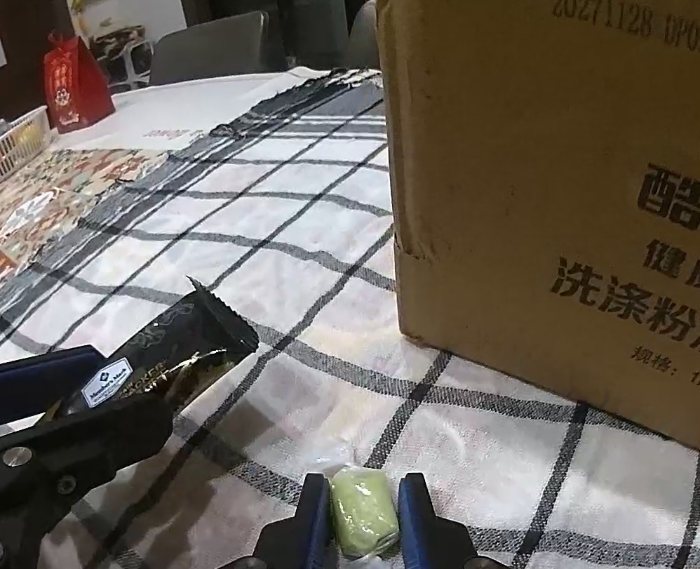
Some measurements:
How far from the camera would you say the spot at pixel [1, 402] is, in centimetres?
roughly 9.4 cm

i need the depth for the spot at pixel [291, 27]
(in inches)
roughly 59.1 in

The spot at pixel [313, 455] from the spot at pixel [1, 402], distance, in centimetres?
roughly 10.3 cm

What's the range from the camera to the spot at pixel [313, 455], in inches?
roughly 5.2 in

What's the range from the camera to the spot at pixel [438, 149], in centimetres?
roughly 10.5 cm

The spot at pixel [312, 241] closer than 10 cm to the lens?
no

